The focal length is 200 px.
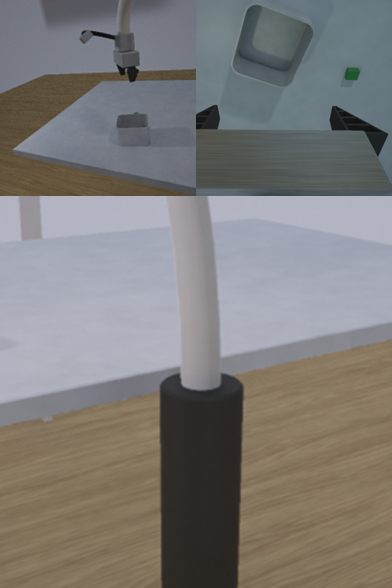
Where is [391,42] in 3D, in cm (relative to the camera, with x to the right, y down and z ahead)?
(18.5, -10.6, 40.8)

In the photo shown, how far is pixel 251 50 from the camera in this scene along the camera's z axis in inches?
15.35

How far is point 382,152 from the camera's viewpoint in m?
0.59

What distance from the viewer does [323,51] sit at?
16.04 inches

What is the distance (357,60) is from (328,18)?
108 mm

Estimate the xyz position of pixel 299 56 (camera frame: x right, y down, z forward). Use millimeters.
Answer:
(8, -74, 357)

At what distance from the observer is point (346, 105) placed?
48.5cm

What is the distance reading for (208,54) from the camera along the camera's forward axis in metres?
0.39

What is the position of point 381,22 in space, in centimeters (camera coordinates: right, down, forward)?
(15.8, -13.8, 38.4)

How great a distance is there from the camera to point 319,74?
43.5 cm

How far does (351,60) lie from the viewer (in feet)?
1.39

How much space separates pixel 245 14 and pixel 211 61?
0.16 m

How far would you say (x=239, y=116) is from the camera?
0.48 m

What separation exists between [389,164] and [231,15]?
581 millimetres

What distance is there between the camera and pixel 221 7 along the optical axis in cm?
34.5
